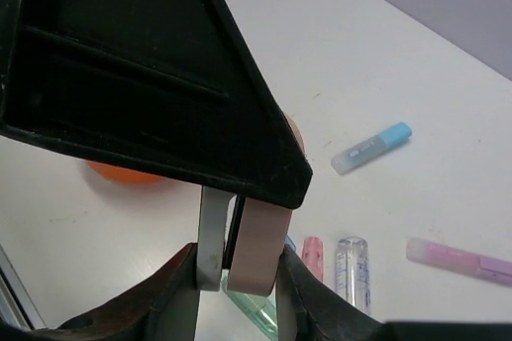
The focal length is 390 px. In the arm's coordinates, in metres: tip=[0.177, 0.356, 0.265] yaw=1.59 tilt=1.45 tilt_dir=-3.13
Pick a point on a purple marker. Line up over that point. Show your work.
Purple marker: at (499, 271)
Spot straight below the gripper: (237, 253)
Gap right in the picture ≈ 0.270 m
Gap up in the picture ≈ 0.097 m, ignoring height (the point only appears below the landing spot because of the viewpoint)
Picture right, in the arm's axes = (cos(yaw), sin(yaw)) = (cos(1.59), sin(1.59)) = (-0.019, 1.000)
Picture up, in the arm's axes = (-sin(yaw), cos(yaw)) = (-1.000, -0.019)
Move = gap right * picture right + gap up * picture up = 0.270 * (-0.019, 1.000) + 0.097 * (-1.000, -0.019) = (-0.102, 0.268) m
New position = tip + move = (0.177, 0.356) + (-0.102, 0.268) = (0.075, 0.624) m
Length of the move = sqrt((-0.102)^2 + 0.268^2) = 0.287 m
Lined up before moving (within 0.02 m)? 0.287 >= 0.02, so no
